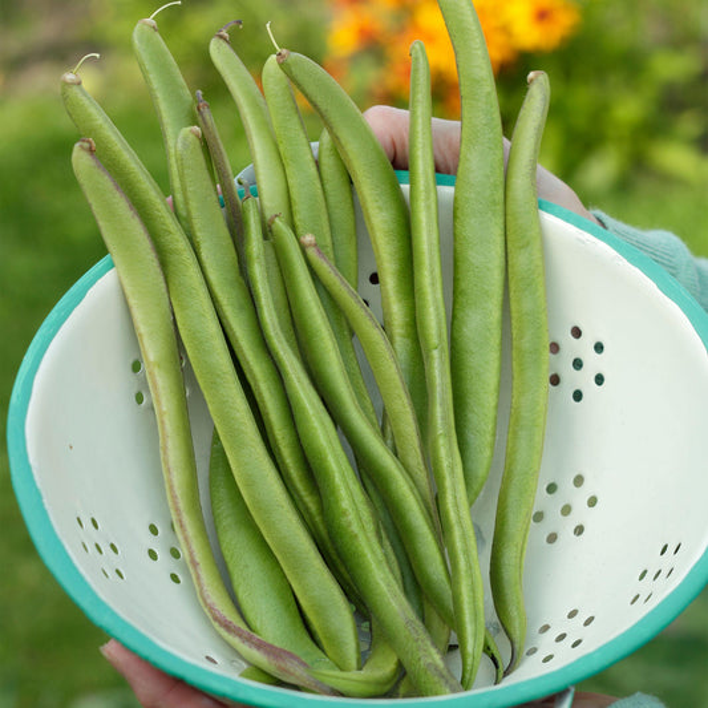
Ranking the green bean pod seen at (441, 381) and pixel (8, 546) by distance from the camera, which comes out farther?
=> pixel (8, 546)
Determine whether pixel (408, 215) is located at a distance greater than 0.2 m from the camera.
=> yes
